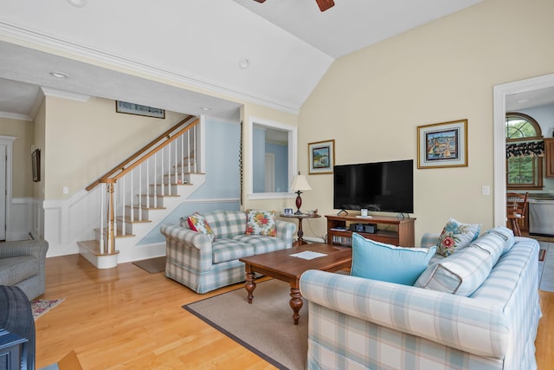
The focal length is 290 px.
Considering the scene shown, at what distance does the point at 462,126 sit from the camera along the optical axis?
379 cm

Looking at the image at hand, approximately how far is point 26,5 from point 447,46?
4721 mm

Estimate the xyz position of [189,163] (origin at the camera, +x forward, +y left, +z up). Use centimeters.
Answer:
(518, 156, 38)

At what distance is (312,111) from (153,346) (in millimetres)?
4570

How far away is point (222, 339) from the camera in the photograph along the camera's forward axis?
85.9 inches

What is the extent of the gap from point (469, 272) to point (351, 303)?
0.56 meters

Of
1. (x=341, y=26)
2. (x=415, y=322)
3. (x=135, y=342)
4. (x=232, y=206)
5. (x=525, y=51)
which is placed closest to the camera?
(x=415, y=322)

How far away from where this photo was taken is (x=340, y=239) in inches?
181

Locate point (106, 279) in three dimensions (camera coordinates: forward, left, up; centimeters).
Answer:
(355, 207, -115)

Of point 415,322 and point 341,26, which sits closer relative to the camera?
point 415,322

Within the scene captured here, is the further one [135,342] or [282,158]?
[282,158]

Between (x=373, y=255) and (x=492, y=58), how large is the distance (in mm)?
3469

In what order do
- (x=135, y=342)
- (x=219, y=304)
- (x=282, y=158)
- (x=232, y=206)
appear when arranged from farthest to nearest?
(x=282, y=158), (x=232, y=206), (x=219, y=304), (x=135, y=342)

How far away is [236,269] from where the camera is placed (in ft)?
11.0

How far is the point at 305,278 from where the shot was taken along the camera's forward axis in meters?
1.67

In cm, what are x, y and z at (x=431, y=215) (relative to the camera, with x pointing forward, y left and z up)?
(409, -216, -42)

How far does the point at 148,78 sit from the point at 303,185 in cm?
279

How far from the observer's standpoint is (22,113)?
579 centimetres

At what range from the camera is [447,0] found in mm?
3584

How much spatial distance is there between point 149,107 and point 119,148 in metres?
1.00

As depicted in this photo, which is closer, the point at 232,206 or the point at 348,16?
the point at 348,16

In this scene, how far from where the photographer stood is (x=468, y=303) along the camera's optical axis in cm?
114

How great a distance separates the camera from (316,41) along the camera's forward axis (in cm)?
450
